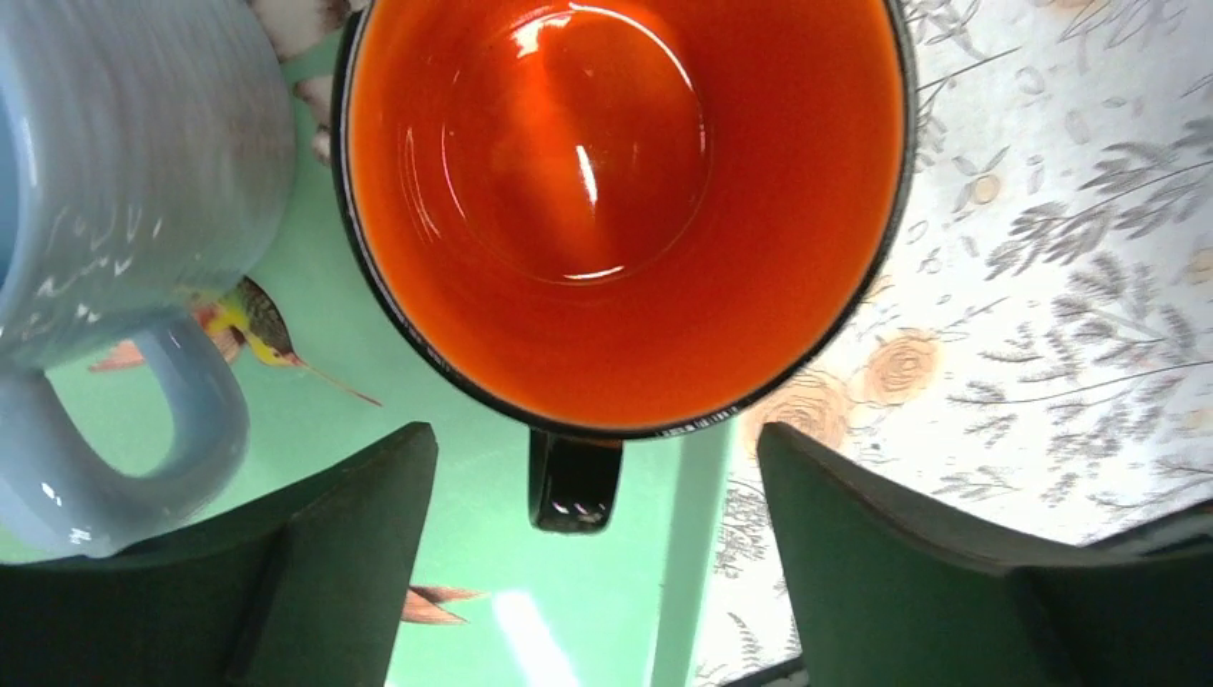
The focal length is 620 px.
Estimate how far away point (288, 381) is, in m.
0.177
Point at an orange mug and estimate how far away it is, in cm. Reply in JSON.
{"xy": [625, 163], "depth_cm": 16.8}
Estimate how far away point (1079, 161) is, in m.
0.200
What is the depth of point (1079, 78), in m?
0.190
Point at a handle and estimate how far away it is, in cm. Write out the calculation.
Position in the image: (574, 464)
Endpoints: (530, 478), (616, 490)
Span in pixels = sqrt((616 - 530)**2 + (490 - 478)**2) = 87 px
True span ~ 1.7 cm
Distance = focal length * true span / span in pixels = 620 * 1.7 / 87 = 12.1 cm
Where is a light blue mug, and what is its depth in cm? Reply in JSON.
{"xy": [149, 118], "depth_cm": 9.6}
